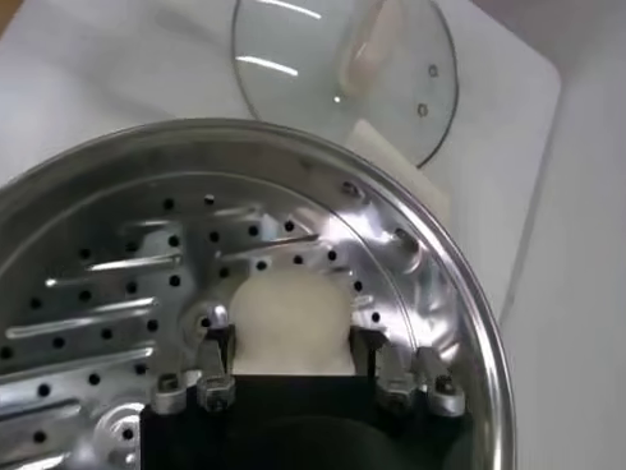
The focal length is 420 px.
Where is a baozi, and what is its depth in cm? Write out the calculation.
Position in the image: (291, 319)
Endpoints: (236, 324), (350, 319)
Size in the image = sqrt((350 - 236)**2 + (324 - 319)**2) = 114 px
Physical size ~ 6.4 cm
Distance = focal length * physical size / size in the image = 420 * 6.4 / 114 = 23.6 cm
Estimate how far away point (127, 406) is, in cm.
23.1
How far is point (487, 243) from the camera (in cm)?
50.3
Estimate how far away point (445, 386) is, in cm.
15.0
